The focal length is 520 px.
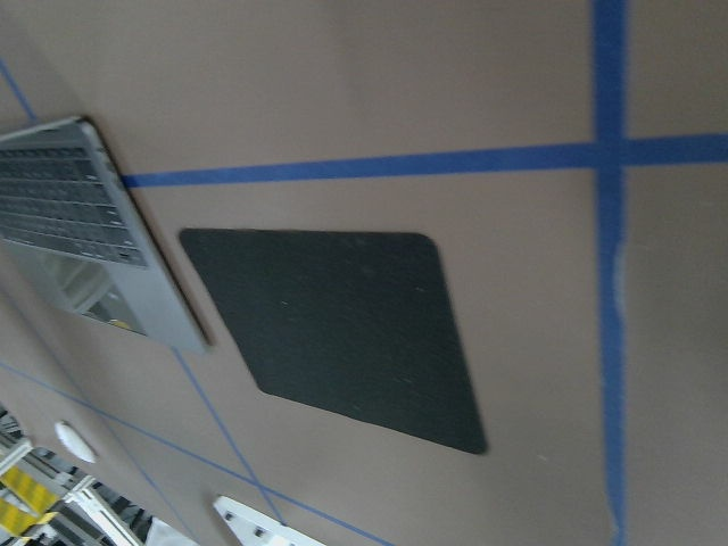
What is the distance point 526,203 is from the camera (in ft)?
0.685

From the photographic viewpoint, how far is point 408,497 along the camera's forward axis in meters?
0.420

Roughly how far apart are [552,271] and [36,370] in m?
0.894

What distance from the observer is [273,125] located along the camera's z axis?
0.256 metres

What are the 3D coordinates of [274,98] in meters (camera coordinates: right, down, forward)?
(-0.042, -0.081, 0.245)

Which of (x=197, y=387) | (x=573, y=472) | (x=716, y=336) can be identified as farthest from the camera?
(x=197, y=387)

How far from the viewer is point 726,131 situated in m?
0.159

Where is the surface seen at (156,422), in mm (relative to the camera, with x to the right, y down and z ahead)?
(-265, 193, 670)

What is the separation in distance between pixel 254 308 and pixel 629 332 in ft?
0.793

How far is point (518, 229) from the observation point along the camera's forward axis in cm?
21.8

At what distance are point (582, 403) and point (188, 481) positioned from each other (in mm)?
657

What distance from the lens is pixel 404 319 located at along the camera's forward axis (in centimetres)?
29.1

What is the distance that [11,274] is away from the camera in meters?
0.622

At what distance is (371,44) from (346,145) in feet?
0.158

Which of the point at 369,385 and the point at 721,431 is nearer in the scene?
the point at 721,431

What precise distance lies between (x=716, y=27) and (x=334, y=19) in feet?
0.422

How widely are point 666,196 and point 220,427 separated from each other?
1.617 ft

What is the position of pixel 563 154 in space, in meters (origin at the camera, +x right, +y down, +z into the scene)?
(0.072, -0.042, 0.189)

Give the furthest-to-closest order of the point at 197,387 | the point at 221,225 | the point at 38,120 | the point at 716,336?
the point at 197,387
the point at 38,120
the point at 221,225
the point at 716,336

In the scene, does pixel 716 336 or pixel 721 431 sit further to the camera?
pixel 721 431

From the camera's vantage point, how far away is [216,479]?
0.673 m

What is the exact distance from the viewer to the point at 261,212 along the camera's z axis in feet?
0.990

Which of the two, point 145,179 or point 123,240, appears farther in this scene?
point 123,240
